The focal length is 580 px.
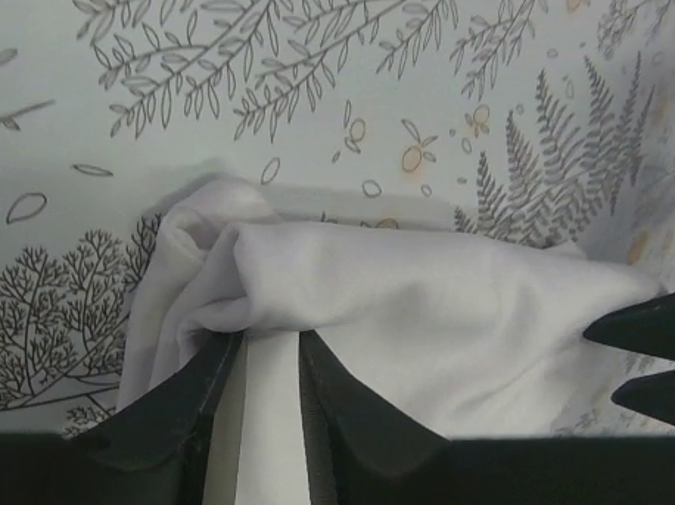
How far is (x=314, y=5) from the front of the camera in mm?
139

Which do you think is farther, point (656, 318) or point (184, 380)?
point (656, 318)

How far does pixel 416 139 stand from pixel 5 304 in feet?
0.40

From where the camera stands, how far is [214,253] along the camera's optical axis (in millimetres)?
134

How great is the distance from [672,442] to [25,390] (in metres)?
0.12

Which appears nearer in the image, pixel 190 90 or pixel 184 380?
pixel 184 380

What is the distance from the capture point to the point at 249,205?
0.14 metres

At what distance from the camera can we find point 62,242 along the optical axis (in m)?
0.12

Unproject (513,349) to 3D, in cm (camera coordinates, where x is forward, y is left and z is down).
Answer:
(21.7, -6.3, 3.5)

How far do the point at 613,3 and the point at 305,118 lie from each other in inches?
5.88

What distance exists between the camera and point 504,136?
0.21 m

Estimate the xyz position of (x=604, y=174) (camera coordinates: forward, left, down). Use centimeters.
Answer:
(27.5, -12.0, -3.5)

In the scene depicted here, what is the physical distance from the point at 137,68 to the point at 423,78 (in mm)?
88

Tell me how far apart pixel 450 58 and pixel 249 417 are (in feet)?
0.39

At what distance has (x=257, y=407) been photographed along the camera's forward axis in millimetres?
155

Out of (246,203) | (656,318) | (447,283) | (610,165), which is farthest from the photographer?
(610,165)

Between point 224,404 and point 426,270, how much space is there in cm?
8.8

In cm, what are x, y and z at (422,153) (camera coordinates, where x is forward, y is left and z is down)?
(18.4, -2.6, -3.0)

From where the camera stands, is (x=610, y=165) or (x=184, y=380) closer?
(x=184, y=380)

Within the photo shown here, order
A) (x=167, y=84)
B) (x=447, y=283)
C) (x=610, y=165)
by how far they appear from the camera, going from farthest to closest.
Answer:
(x=610, y=165) → (x=447, y=283) → (x=167, y=84)

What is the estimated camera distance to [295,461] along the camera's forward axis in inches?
6.54

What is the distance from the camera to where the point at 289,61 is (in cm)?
13.9

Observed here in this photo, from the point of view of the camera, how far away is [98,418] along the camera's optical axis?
13.6 cm
